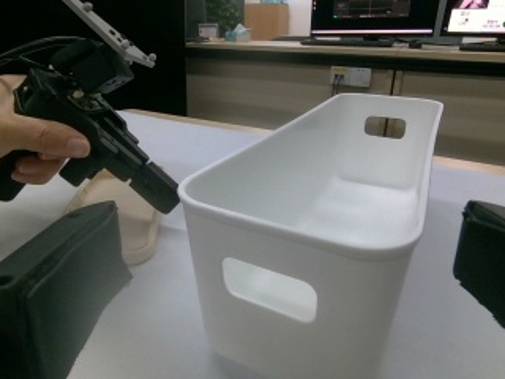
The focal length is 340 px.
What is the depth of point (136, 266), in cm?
25.1
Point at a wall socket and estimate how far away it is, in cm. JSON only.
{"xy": [355, 75], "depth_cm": 145.5}
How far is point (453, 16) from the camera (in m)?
1.510
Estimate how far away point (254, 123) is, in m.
1.786
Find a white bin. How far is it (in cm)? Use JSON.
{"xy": [305, 209], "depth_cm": 30.9}
